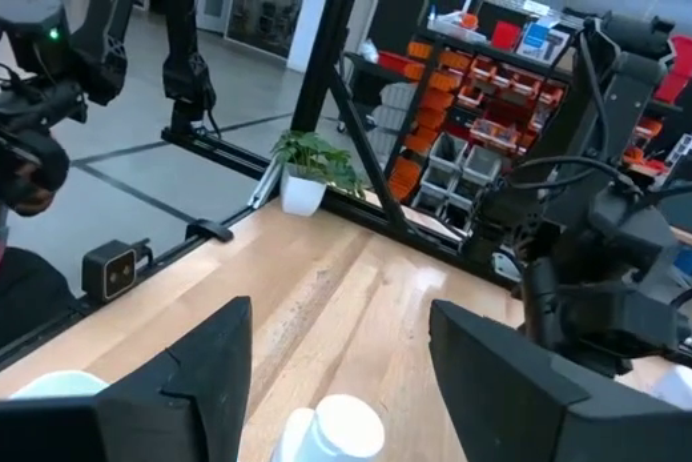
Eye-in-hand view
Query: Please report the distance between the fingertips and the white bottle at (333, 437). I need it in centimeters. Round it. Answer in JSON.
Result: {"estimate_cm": 6}
